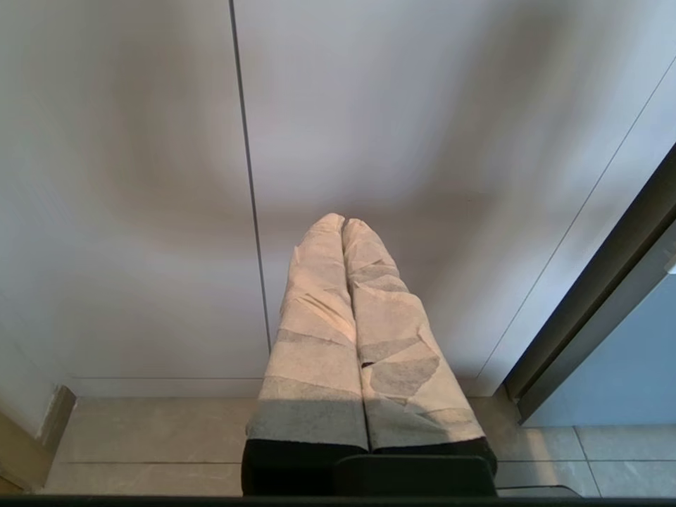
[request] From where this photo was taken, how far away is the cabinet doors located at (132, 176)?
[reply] 54.2 centimeters
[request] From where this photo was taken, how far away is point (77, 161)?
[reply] 51.6 centimeters
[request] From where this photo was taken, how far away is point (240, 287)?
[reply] 73.4 centimeters
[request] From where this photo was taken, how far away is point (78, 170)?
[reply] 52.5 centimeters
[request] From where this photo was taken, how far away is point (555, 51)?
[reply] 48.5 centimeters
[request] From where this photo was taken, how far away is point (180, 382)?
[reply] 97.3 centimeters
